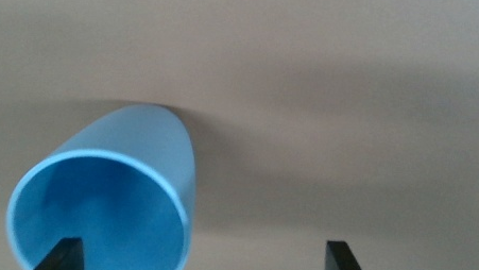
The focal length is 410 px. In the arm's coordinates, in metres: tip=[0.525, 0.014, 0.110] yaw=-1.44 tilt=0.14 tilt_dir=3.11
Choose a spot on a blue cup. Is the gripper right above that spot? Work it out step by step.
Blue cup: pixel (116, 188)
Spot straight below the gripper: (221, 146)
Error right in the picture ≈ -0.065 m
Error up in the picture ≈ -0.018 m
Picture right, in the arm's axes = (cos(yaw), sin(yaw)) = (cos(-1.44), sin(-1.44)) = (0.130, -0.991)
Picture up, in the arm's axes = (-sin(yaw), cos(yaw)) = (0.991, 0.130)
Move = error right × picture right + error up × picture up = -0.065 × (0.130, -0.991) + (-0.018) × (0.991, 0.130) = (-0.026, 0.062) m
New position = tip + move = (0.525, 0.014) + (-0.026, 0.062) = (0.499, 0.076) m
Length of the move = √((-0.026)² + 0.062²) = 0.067 m
Lined up (within 0.02 m)? 0.067 ≥ 0.02, so no
